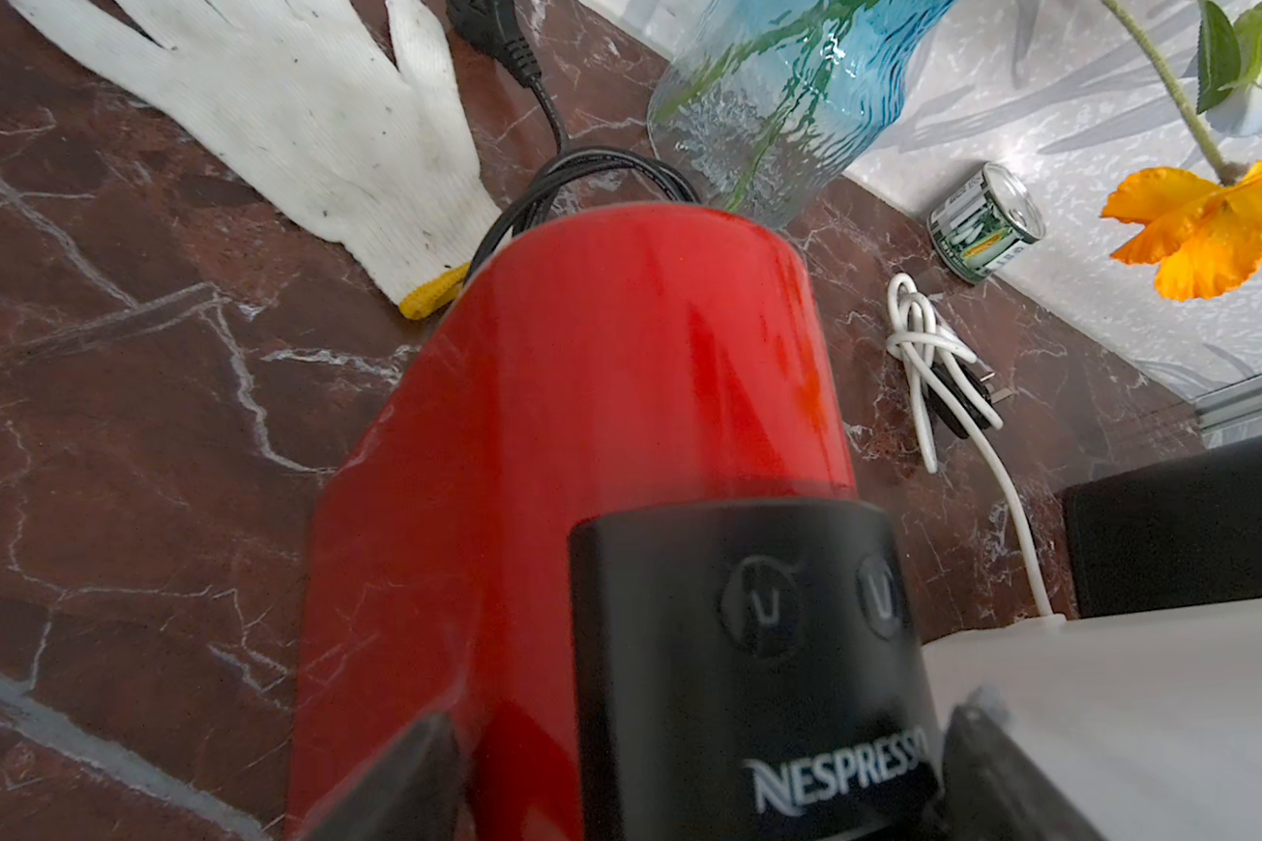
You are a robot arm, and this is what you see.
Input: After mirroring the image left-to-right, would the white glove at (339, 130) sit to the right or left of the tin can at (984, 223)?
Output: right
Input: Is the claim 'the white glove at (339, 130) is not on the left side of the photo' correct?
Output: no
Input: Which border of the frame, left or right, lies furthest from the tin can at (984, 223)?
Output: left
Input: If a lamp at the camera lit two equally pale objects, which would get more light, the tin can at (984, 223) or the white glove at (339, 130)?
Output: the white glove
